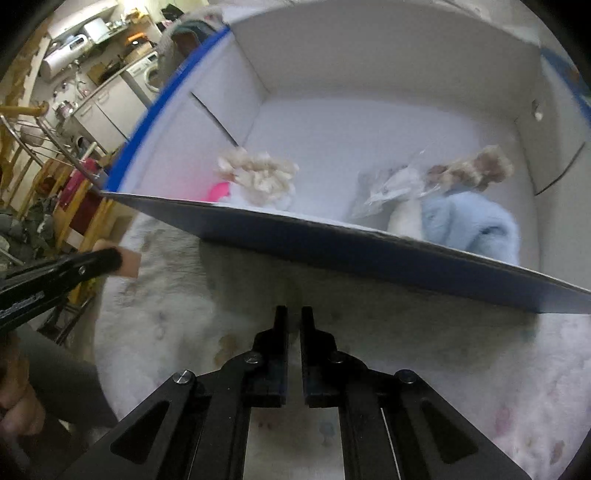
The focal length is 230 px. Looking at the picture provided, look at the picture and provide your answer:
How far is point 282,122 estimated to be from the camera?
223mm

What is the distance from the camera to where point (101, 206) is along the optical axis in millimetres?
1043

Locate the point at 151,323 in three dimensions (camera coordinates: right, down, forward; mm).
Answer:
(-143, 68, 189)

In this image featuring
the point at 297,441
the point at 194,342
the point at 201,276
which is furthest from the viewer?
the point at 201,276

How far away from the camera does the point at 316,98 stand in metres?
0.223

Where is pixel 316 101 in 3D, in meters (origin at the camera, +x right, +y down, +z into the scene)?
(0.026, -0.182, 0.222)

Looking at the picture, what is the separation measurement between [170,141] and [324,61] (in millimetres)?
188

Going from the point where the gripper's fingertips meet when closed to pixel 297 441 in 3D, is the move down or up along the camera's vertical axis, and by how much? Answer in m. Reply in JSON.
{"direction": "down", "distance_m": 0.091}

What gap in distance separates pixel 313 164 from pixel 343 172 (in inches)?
1.15

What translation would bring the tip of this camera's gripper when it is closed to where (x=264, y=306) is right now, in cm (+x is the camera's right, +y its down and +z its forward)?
(-2.2, 0.0, 3.0)

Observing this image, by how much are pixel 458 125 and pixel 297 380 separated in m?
0.277

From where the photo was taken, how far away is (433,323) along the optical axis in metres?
0.127

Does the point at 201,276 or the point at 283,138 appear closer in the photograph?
the point at 201,276

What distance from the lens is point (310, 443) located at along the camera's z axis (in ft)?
0.381

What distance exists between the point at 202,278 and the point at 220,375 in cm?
13.9

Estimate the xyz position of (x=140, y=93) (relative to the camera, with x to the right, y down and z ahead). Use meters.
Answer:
(-1.722, -1.825, 1.608)

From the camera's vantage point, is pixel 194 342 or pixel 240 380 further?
pixel 194 342

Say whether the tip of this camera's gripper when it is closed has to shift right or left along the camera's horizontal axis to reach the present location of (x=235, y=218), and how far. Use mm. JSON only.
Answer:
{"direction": "left", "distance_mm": 21}

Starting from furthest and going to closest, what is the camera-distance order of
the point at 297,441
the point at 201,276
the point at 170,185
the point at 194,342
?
the point at 201,276, the point at 194,342, the point at 170,185, the point at 297,441

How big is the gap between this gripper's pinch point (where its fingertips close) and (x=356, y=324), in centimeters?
4.0

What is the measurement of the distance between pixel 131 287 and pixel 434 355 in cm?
29.9

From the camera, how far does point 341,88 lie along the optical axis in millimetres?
216

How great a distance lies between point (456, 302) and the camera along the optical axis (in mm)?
126

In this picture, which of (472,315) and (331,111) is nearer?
(472,315)

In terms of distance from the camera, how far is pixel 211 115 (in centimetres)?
15.9

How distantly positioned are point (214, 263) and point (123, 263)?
8.4cm

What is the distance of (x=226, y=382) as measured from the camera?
63 millimetres
